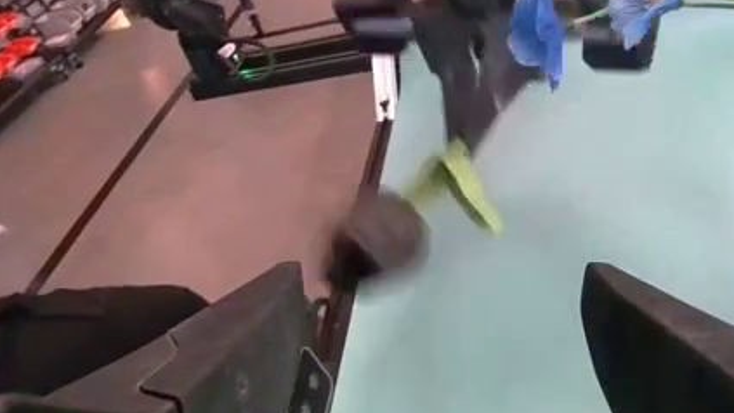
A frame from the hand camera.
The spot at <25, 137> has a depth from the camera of 111.3 inches.
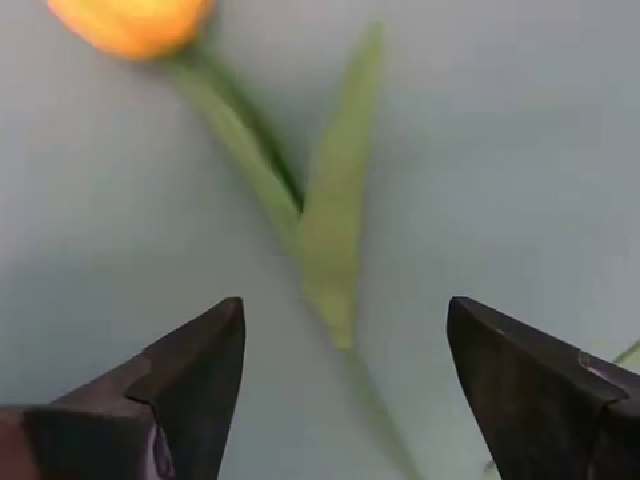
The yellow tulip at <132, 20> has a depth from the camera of 4.3 inches.
